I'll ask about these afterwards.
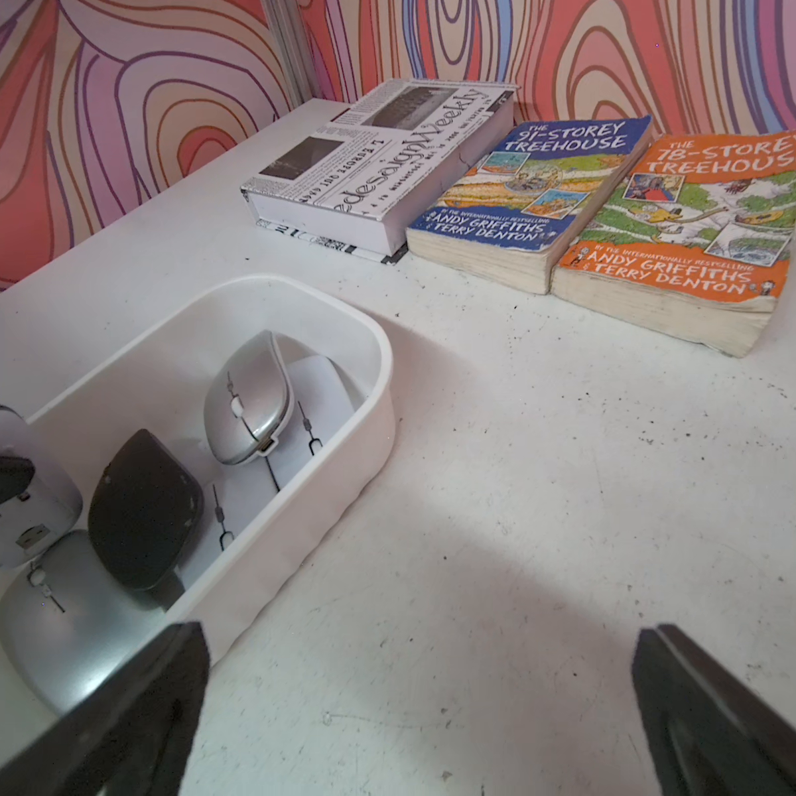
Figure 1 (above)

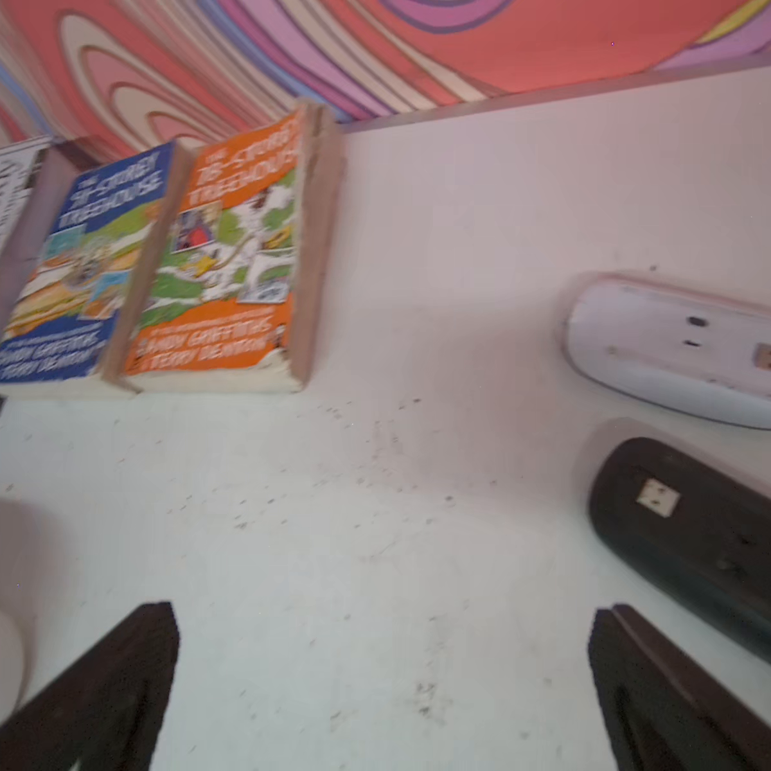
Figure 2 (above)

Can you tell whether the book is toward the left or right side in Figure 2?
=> left
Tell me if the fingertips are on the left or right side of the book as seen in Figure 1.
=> left
